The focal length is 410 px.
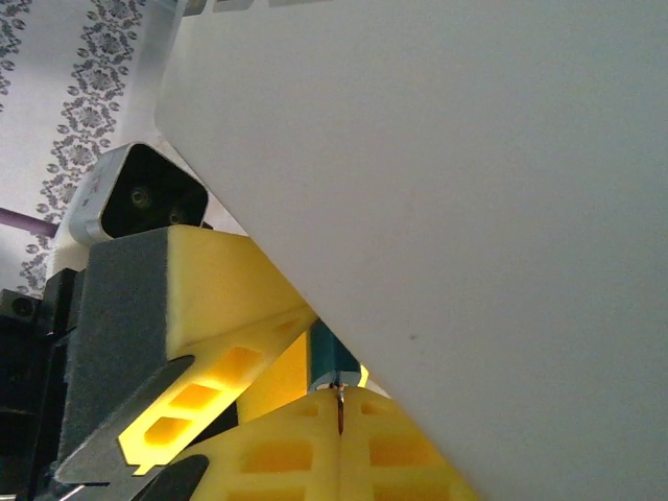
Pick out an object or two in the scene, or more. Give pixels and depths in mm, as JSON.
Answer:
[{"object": "key", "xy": [340, 412], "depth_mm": 78}]

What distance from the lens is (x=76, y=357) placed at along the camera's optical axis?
9.4 centimetres

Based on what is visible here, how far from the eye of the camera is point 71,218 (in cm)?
15.6

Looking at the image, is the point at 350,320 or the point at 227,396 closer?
the point at 350,320

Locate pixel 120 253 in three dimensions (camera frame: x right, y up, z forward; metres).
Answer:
(-0.054, 0.000, 0.103)

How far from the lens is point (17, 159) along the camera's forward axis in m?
0.566

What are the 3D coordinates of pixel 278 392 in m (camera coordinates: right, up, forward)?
(-0.017, -0.042, 0.125)

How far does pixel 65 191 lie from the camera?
602mm

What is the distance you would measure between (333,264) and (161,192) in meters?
0.127

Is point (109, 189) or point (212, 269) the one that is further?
point (109, 189)

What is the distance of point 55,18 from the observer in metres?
0.584

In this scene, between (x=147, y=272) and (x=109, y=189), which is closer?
(x=147, y=272)

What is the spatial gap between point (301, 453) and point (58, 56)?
725 millimetres

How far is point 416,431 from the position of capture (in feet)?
0.230

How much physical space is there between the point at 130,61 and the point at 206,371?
0.715m

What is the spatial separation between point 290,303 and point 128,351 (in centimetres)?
3.6

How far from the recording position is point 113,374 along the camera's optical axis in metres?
0.085

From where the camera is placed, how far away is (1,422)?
0.103m
